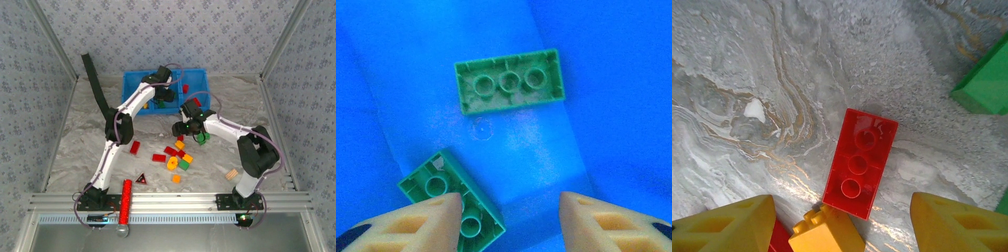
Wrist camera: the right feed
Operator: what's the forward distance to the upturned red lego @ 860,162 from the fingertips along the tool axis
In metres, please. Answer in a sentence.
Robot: The fingertips would draw even with the upturned red lego @ 860,162 after a forward move of 0.037 m.
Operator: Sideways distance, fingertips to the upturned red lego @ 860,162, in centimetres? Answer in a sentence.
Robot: To be in line with the upturned red lego @ 860,162, the fingertips should slide 1.1 cm right.
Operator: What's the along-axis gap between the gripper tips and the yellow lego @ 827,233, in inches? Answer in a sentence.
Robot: The approach depth from the fingertips to the yellow lego @ 827,233 is about 0.6 in.
